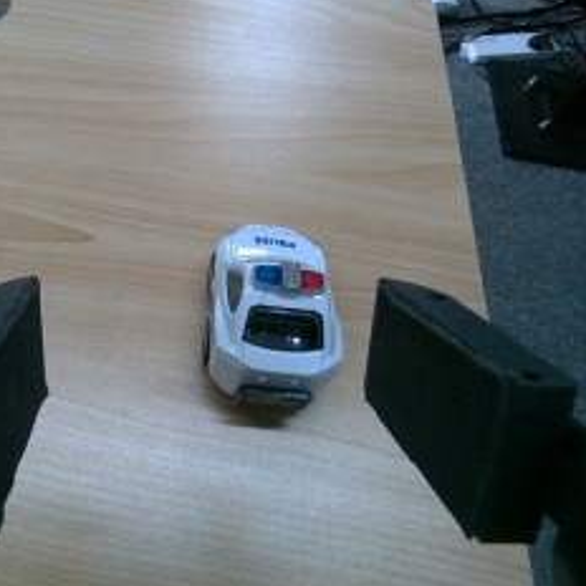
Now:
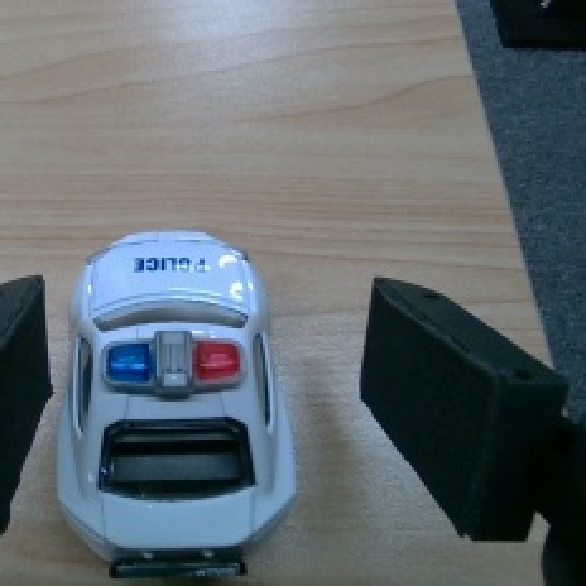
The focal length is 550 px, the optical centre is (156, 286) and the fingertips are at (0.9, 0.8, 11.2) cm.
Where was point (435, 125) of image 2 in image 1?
[434, 192]
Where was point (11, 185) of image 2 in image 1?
[164, 190]
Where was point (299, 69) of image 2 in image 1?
[350, 146]
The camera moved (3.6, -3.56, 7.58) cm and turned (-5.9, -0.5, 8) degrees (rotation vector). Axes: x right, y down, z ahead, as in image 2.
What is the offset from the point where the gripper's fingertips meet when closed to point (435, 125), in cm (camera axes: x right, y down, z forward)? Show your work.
In image 1: (434, 192)
Lens distortion: small
With the camera's turn undone = (434, 192) rotated by (5.9, 0.5, -8) degrees = (427, 92)
Disparity in y = 92 - 125 = -33 px
Pixels from centre = 92 - 286 = -194 px
Depth = (focal length * move down - pixels from centre * move ahead) / disparity = (550 * (-3.56) - (-194) * 7.58) / (-33) = (-1958 - (-1470.52)) / (-33) = -487.48 / (-33) = 14.8 cm
Right of the camera = (x - centre x) * depth / focal length = (435 - 156) * 14.8 / 550 = 7.5 cm
Down from the camera = (y - centre y) * depth / focal length = (125 - 286) * 14.8 / 550 = -4.3 cm
Offset = (right, down, depth) - fingertips = (7.5, -4.3, 14.8) - (0.9, 0.8, 11.2) = (6.6, -5.1, 3.6) cm
Would the fingertips close on that exact spot? no
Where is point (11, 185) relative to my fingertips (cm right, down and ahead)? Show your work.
In image 1: (164, 190)
Lens distortion: small
With the camera's turn undone = (164, 190) rotated by (5.9, 0.5, -8) degrees = (151, 130)
Disparity in x = 151 - 11 = 140 px
Pixels from centre = 151 - 156 = -5 px
Depth = (focal length * move right - pixels from centre * move ahead) / disparity = (550 * 3.6 - (-5) * 7.58) / 140 = (1980 - (-37.9)) / 140 = 2017.9 / 140 = 14.4 cm
Right of the camera = (x - centre x) * depth / focal length = (11 - 156) * 14.4 / 550 = -3.8 cm
Down from the camera = (y - centre y) * depth / focal length = (185 - 286) * 14.4 / 550 = -2.6 cm
Offset = (right, down, depth) - fingertips = (-3.8, -2.6, 14.4) - (0.9, 0.8, 11.2) = (-4.7, -3.4, 3.2) cm
Would the fingertips close on that exact spot? no
